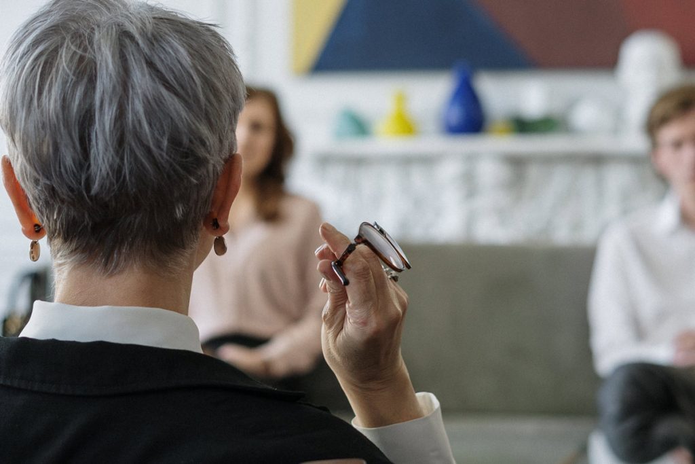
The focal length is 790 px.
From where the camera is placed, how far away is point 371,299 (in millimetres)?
764

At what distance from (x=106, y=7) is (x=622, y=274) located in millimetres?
2023

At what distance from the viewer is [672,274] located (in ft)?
8.07

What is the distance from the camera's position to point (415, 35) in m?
3.33

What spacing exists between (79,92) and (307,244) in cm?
176

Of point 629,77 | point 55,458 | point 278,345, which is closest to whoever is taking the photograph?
point 55,458

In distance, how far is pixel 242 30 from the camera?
11.4 ft

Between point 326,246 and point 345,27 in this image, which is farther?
point 345,27

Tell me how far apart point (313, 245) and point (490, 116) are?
124 cm

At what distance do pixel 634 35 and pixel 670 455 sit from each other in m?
1.93

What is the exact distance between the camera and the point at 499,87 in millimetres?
3305

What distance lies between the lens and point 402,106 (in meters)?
3.24

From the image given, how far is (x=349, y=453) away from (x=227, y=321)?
175cm

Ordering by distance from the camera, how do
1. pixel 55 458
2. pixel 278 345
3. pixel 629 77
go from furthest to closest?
pixel 629 77
pixel 278 345
pixel 55 458

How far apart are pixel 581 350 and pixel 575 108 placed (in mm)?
1209

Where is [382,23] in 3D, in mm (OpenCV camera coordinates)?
(147, -878, 3346)

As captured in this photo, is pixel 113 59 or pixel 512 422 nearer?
pixel 113 59

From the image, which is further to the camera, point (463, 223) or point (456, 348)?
point (463, 223)

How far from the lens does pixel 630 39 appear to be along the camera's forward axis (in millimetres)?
3219

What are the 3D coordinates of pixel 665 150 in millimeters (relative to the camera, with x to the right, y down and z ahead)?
(988, -253, 2467)

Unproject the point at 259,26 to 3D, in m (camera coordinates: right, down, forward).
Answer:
(-0.38, -0.90, 3.48)

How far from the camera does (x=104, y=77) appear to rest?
676 mm

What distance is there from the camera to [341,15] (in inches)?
133
